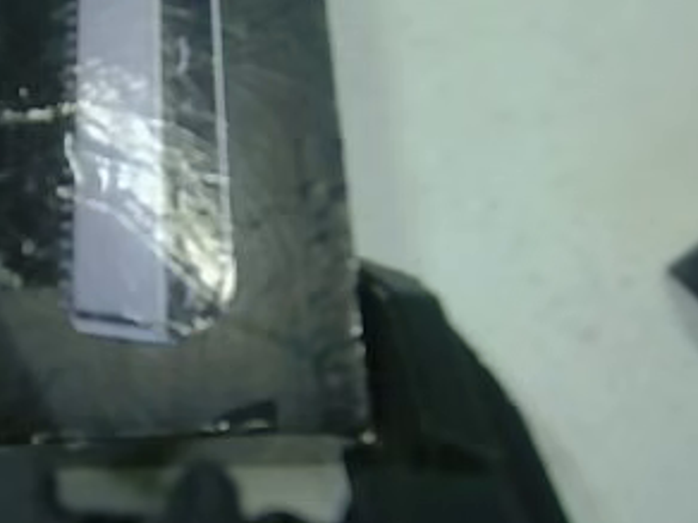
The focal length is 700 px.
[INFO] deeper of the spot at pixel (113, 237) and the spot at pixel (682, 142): The spot at pixel (682, 142)
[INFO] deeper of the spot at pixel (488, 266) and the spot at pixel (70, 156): The spot at pixel (488, 266)
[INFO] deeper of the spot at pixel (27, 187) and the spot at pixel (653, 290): The spot at pixel (653, 290)
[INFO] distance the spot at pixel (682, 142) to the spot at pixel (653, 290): 0.036 meters
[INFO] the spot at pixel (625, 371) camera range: 0.155 meters
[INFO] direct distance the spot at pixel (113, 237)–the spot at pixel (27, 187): 0.016 meters
